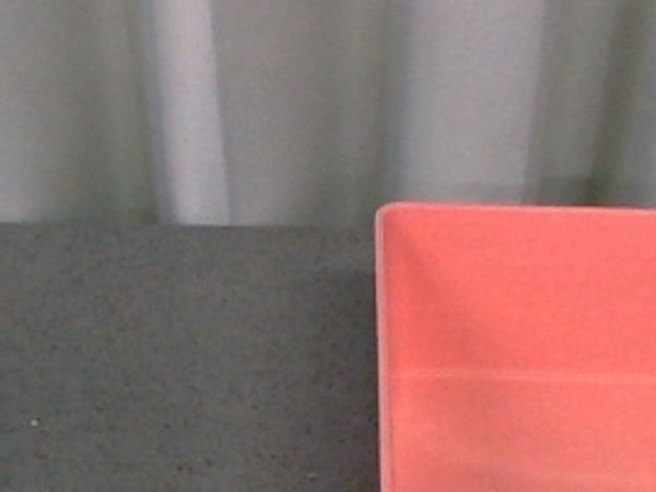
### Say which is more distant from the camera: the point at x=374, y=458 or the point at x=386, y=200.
point at x=386, y=200

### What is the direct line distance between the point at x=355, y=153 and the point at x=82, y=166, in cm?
18.8

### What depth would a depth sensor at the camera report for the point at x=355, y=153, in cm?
65.5

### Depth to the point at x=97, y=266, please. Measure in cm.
61.7

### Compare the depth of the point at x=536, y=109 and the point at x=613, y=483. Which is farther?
point at x=536, y=109

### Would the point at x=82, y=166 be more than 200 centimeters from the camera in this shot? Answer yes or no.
No

